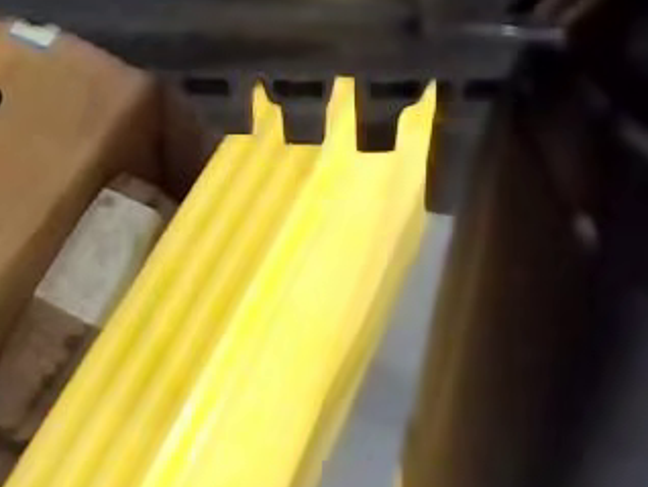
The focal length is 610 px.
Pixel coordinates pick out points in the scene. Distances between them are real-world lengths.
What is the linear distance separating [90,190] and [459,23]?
462 millimetres

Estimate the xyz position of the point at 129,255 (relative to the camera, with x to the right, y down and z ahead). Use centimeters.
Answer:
(-15.0, 0.9, 47.8)

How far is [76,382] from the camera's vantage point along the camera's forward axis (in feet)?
0.766

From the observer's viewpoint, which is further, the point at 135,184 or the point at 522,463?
the point at 135,184

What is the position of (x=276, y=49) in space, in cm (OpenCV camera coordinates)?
(-0.5, -2.2, 6.8)

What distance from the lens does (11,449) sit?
1.493ft

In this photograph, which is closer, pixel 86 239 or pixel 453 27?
pixel 453 27

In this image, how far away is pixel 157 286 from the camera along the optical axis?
23.5 cm

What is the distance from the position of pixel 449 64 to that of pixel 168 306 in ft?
0.603

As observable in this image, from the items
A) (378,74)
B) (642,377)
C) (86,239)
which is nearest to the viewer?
(642,377)

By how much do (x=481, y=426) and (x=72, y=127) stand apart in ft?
1.518

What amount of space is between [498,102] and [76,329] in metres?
0.456

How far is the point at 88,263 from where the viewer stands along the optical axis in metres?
0.475

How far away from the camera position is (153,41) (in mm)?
66

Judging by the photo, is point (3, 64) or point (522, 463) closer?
point (522, 463)

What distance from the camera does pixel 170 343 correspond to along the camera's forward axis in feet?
0.736

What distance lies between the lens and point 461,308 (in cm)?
6.4

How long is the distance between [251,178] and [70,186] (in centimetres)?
26.8

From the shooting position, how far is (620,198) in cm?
4.5

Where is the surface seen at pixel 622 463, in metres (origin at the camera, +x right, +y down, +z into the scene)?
(0.025, 0.018, 0.051)

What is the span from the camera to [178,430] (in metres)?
0.214

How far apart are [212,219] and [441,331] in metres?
0.180

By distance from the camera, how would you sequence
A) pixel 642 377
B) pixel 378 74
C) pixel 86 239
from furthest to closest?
pixel 86 239 > pixel 378 74 > pixel 642 377
